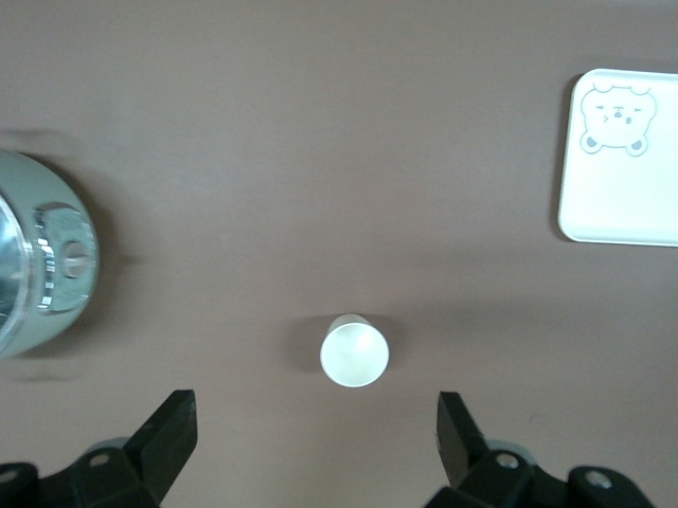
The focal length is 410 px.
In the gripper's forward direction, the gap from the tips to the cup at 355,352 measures 30 centimeters.
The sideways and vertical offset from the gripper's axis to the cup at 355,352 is 2 centimeters right and 7 centimeters down.
